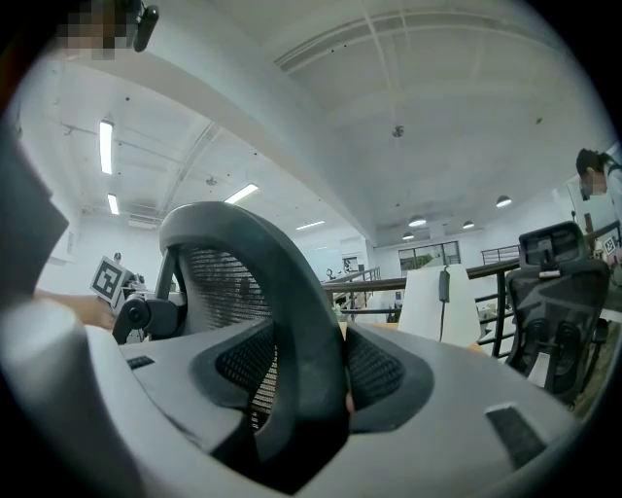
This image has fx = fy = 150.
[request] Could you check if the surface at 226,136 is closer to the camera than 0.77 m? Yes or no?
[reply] No
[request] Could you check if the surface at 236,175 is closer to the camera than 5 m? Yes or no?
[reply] Yes
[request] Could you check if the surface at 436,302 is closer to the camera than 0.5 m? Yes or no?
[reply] Yes
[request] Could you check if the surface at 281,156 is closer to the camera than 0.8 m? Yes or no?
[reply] No
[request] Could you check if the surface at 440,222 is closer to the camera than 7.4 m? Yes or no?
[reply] Yes
